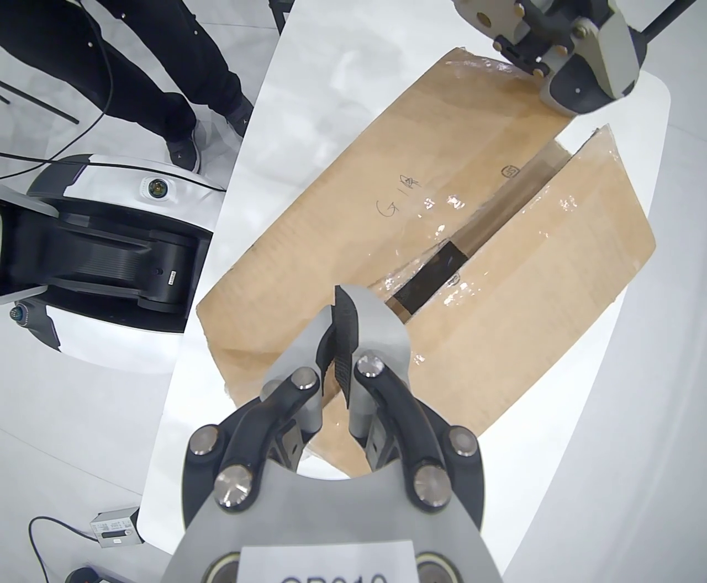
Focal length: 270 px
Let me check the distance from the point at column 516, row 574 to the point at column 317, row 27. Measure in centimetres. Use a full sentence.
The distance separating the point at column 516, row 574 and the point at column 317, row 27 is roughly 177.2 centimetres.
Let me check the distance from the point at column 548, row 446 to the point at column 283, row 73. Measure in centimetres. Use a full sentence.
The distance separating the point at column 548, row 446 and the point at column 283, row 73 is roughly 67.8 centimetres.
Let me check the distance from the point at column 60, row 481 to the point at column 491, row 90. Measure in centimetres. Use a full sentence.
The distance separating the point at column 60, row 481 and the point at column 491, row 90 is roughly 158.6 centimetres.
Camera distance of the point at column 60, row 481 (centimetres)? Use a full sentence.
The point at column 60, row 481 sits 88.6 centimetres from the camera.
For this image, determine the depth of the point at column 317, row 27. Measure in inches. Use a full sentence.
The point at column 317, row 27 is at a depth of 14.5 inches.
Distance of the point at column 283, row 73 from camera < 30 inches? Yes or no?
Yes.
